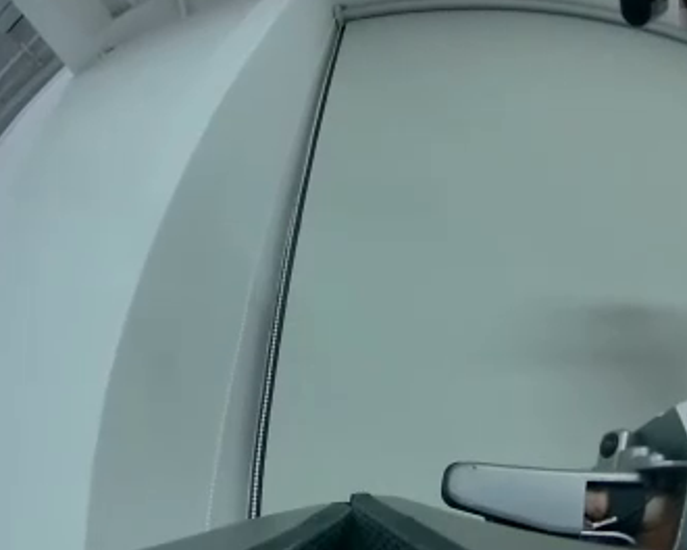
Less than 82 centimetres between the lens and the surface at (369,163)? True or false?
True
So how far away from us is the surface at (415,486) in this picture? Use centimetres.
Roughly 27.2 centimetres
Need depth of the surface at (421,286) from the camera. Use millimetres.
Roughly 395 millimetres
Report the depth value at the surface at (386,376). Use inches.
Roughly 13.6 inches
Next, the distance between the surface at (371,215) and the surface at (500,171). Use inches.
Roughly 8.5 inches
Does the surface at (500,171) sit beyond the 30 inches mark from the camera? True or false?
False
